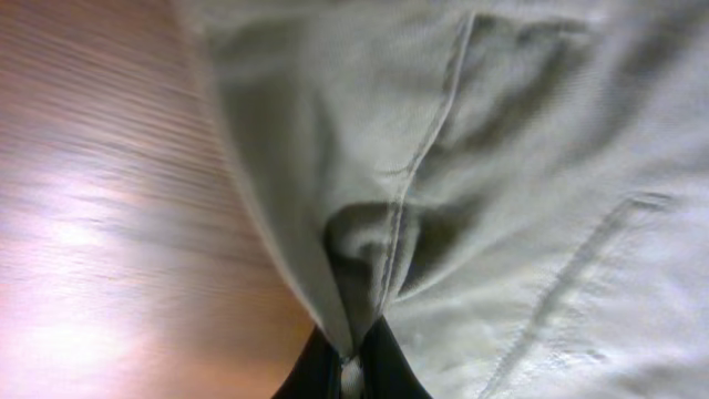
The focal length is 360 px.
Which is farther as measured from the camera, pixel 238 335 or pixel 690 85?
pixel 238 335

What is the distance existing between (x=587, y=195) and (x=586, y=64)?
0.04m

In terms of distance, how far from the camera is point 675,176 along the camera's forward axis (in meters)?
0.12

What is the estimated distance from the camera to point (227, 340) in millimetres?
145

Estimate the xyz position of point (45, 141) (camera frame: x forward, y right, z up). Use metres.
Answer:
(0.095, -0.082, 0.016)

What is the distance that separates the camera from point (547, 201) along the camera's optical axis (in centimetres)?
11.7

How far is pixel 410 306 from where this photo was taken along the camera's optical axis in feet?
0.44

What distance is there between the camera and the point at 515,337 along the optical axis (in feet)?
0.49

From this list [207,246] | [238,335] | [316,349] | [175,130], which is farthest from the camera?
[238,335]

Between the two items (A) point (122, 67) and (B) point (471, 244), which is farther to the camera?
(B) point (471, 244)

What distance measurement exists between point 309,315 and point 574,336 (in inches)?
4.43

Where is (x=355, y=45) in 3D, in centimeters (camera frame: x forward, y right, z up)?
(9.1, 0.0, 3.9)

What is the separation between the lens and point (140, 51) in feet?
0.27

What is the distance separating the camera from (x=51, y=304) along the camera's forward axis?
0.13 metres

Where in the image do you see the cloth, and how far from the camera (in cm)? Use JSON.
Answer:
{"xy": [465, 166], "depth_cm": 10.8}

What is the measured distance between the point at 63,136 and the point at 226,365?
0.11 metres

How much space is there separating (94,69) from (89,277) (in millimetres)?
75

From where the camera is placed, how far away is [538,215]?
120 millimetres
